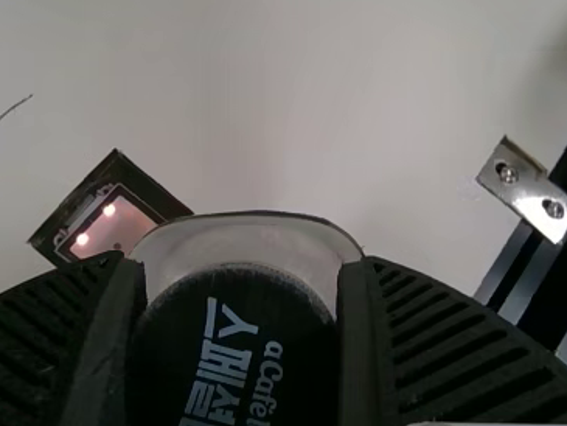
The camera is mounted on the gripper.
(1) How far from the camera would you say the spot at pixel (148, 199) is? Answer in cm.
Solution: 34.6 centimeters, roughly.
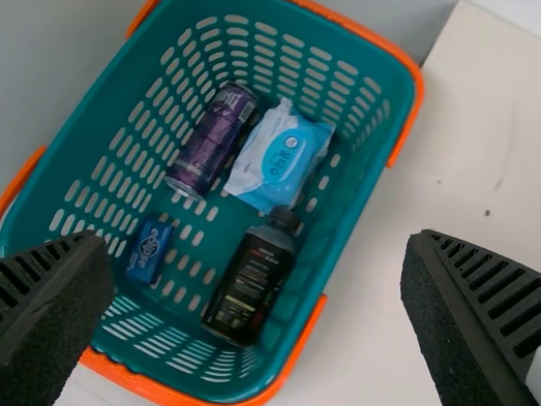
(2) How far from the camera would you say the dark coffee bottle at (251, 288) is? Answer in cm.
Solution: 44.4 centimeters, roughly.
